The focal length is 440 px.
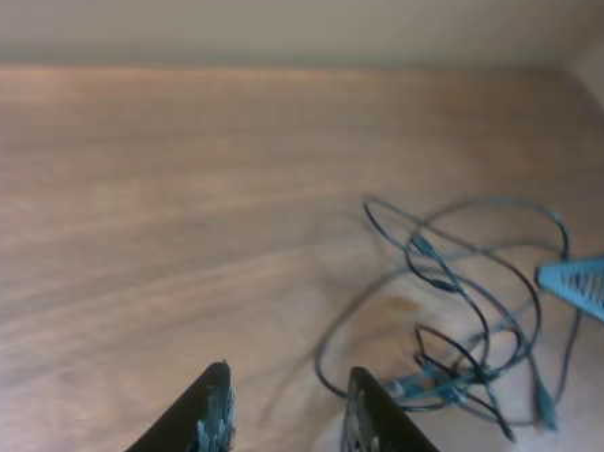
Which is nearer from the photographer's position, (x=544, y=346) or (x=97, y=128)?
(x=97, y=128)

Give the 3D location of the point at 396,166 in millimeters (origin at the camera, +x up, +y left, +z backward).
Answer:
(71, -112, -530)

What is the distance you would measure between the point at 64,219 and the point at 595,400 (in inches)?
21.80

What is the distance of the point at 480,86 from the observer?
2.301 feet

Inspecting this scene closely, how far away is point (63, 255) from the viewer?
332mm

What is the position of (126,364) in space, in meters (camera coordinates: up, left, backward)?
(-0.099, 0.126, -0.313)

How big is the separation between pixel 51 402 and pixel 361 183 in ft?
1.157

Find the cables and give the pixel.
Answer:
(487,326)

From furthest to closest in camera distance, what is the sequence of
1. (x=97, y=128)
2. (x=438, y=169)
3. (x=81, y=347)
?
(x=438, y=169) → (x=97, y=128) → (x=81, y=347)

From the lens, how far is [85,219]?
13.86 inches

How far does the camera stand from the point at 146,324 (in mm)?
331

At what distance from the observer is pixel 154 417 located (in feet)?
0.997

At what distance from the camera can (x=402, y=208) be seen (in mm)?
500

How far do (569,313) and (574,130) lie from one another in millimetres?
383

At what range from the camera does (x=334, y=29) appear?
53.4 centimetres

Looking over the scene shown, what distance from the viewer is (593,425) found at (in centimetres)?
45.6

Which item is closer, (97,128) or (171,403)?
(171,403)

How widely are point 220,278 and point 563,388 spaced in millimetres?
378
